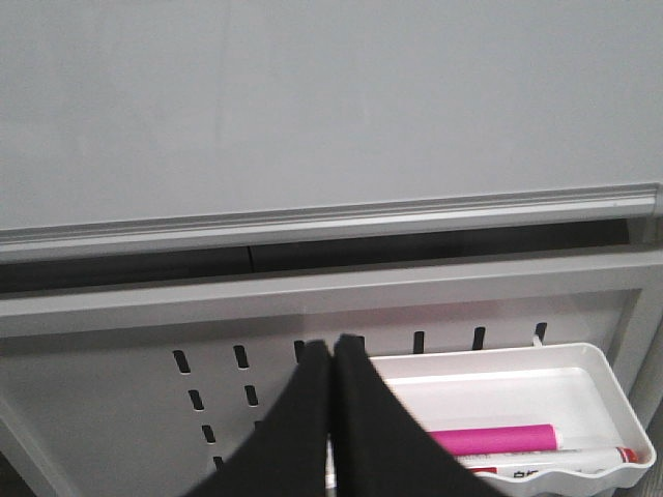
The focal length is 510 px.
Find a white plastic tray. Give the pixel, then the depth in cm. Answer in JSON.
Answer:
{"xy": [610, 388], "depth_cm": 32.4}

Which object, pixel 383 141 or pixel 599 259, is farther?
pixel 599 259

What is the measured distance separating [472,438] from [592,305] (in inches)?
4.63

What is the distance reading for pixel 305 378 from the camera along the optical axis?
3.66 inches

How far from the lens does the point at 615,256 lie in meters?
0.307

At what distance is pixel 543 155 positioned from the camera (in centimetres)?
25.8

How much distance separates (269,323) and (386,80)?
6.80 inches

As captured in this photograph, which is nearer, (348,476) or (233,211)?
(348,476)

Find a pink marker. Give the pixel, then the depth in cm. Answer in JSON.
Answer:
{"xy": [496, 437], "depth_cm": 30.6}

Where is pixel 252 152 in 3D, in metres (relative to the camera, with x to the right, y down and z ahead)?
(-0.041, -0.042, 0.249)

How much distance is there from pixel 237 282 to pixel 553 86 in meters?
0.196

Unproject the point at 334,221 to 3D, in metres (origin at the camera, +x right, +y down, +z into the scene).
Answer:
(-0.001, -0.009, 0.270)

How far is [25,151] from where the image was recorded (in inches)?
9.56

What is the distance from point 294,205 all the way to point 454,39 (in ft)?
0.364

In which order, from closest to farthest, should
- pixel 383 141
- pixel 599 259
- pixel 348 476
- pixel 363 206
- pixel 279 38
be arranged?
pixel 348 476
pixel 279 38
pixel 383 141
pixel 363 206
pixel 599 259

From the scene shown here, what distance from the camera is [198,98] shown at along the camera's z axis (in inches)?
9.11

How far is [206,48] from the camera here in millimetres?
219

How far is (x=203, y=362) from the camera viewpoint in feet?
1.136

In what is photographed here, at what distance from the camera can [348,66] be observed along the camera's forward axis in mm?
226
